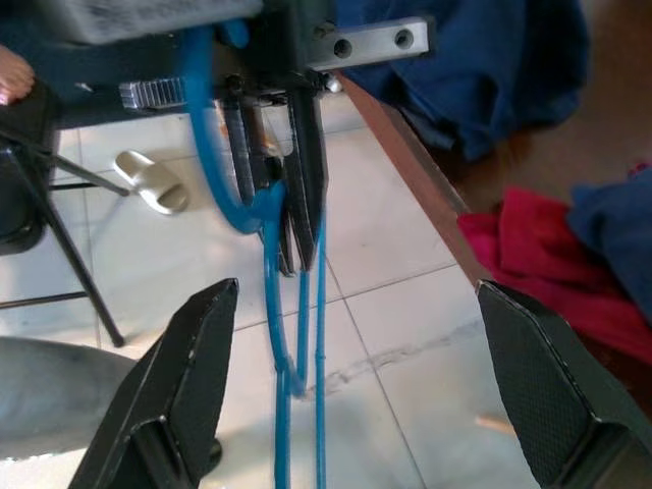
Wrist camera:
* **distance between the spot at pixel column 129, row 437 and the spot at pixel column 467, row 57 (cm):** 29.7
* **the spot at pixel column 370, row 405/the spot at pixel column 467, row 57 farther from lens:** spot at pixel column 370, row 405
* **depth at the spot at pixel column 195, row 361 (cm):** 7.9
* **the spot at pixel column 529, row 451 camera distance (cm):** 8.4
